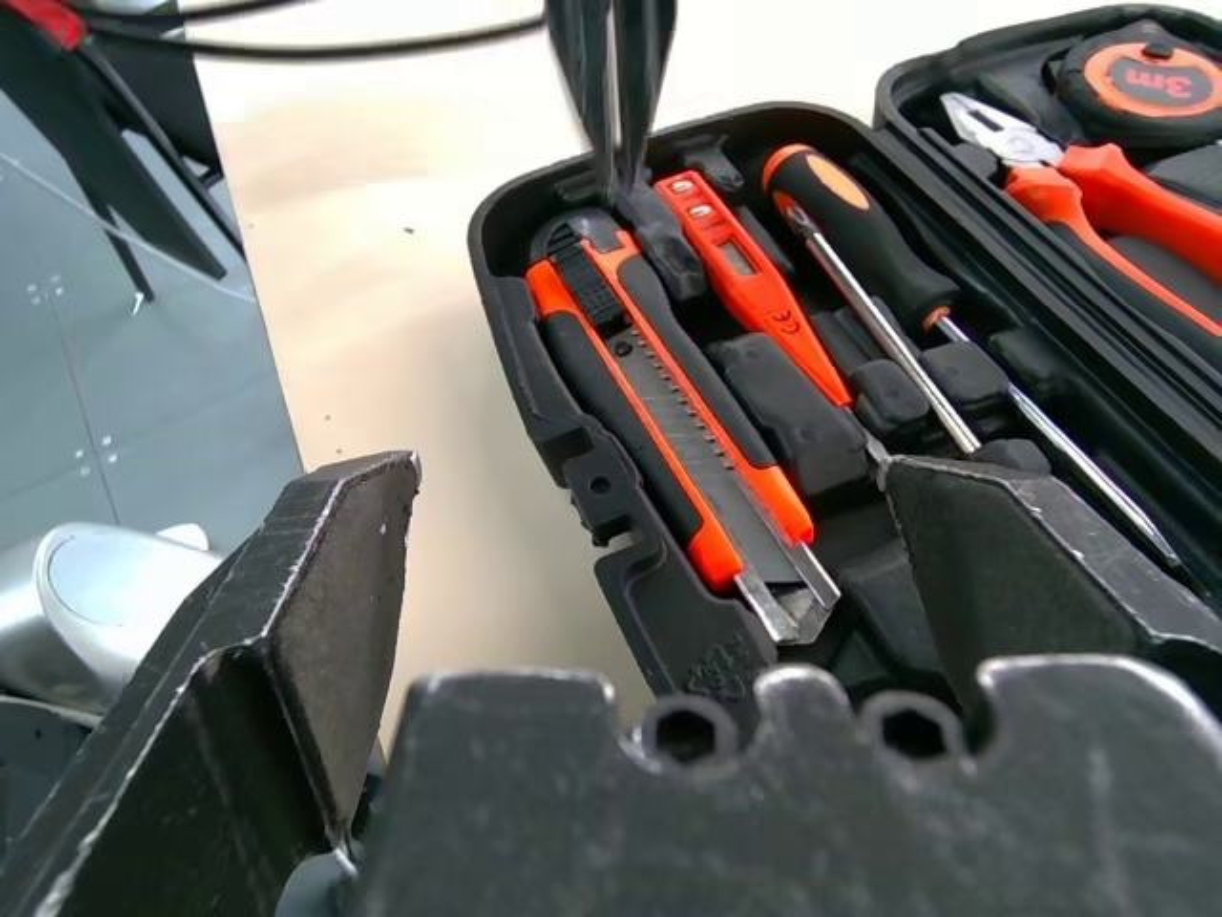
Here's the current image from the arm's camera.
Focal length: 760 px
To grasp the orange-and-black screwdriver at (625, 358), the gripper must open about 3 centimetres.
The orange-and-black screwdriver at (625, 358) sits 21 centimetres from the camera.
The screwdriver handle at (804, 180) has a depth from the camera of 24 centimetres.
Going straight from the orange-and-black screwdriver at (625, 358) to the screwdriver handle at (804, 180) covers 9 centimetres.
